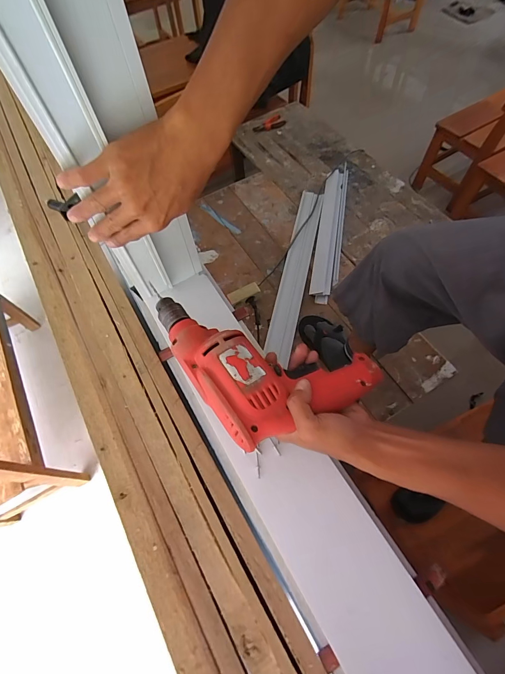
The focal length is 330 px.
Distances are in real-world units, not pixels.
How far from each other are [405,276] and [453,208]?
1.845 metres

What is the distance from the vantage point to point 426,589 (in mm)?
355

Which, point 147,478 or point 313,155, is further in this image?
point 313,155

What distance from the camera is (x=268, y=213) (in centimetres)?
129.9

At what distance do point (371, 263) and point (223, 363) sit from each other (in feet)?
1.531

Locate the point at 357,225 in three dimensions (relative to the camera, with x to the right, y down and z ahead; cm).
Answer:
(40.4, -42.9, 125.0)

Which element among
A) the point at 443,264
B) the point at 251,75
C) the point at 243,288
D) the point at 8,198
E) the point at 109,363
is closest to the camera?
the point at 251,75

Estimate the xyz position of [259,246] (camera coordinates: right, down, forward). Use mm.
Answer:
(27, -335, 1207)

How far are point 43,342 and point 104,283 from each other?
1624mm

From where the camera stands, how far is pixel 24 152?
719 millimetres

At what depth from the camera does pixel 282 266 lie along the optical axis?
1.157 meters

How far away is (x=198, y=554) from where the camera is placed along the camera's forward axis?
1.255 ft

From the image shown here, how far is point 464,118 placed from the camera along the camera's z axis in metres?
1.953

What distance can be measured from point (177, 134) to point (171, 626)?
50.4cm

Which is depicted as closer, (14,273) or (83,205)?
(83,205)

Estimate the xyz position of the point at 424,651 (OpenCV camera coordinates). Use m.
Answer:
(0.166, 0.304, 0.316)

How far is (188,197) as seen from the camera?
0.318m

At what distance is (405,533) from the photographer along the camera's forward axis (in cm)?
94.7

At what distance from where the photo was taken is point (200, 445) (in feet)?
1.405

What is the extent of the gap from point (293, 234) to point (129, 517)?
1.065 meters

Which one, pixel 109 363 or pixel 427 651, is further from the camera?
pixel 109 363

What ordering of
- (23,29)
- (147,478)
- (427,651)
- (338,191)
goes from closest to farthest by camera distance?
(23,29)
(427,651)
(147,478)
(338,191)

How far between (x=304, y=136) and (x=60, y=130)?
59.38 inches
